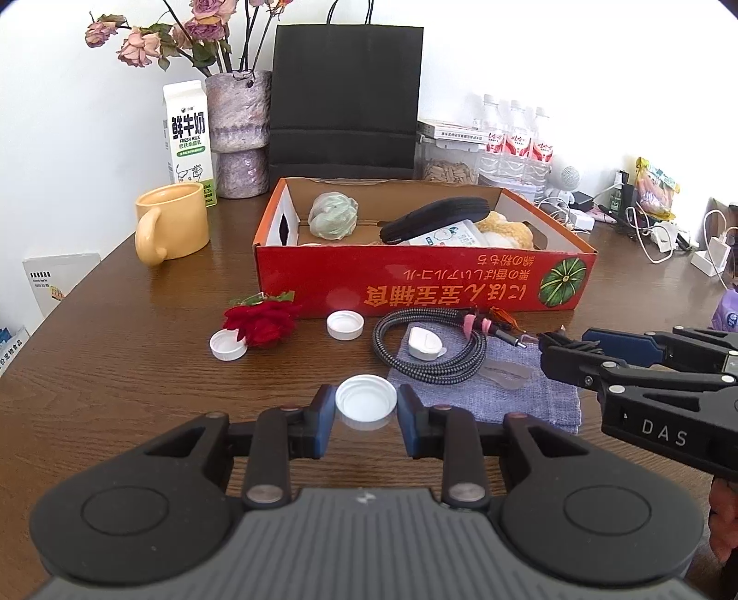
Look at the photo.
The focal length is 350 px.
Suppose a laser rangefinder on the camera measures both. Which reflection returns sooner, the green-white ball or the red fabric rose at 262,323? Answer: the red fabric rose
To swap the places of the black pouch and the yellow mug, which way in the image must the black pouch move, left or right? Answer: left
If pixels are streamed from the bottom row upward, does the black pouch arrive before the red fabric rose at 262,323? Answer: no
To put a marker next to the black pouch on the side nearest the red fabric rose at 262,323, should it go on the right or left of the black pouch in the photo? Answer: left
To give the yellow mug more sideways clearance from the white bottle cap at 366,400, which way should the yellow mug be slid in the image, right or left? Answer: left
If someone said the yellow mug is farther from the camera than the white bottle cap at 366,400, would they be wrong or right? Answer: right
